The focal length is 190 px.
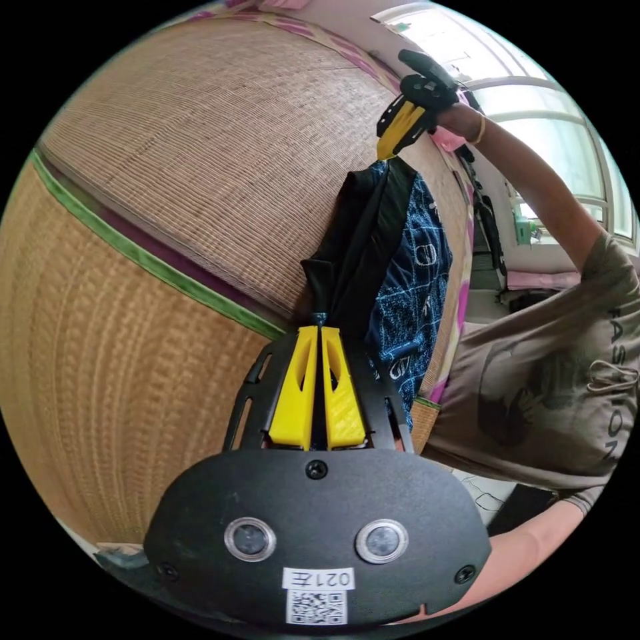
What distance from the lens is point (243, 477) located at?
0.042 metres

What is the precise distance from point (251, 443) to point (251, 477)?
16 mm

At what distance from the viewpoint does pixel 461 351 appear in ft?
1.788

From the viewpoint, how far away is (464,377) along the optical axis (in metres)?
0.489

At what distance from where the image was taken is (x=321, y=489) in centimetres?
4.1

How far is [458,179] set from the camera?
57.9 centimetres

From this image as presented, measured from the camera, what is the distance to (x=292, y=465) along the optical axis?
0.154 ft

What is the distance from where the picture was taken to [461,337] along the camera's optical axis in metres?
0.567

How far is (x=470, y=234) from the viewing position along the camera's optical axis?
62.6 cm

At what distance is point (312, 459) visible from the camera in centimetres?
4.9

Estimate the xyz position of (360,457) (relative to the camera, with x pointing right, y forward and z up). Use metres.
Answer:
(0.012, 0.049, -0.040)

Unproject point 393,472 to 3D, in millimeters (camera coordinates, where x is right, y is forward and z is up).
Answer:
(21, 44, -44)

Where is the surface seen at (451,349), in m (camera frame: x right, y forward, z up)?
(0.425, 0.530, -0.079)
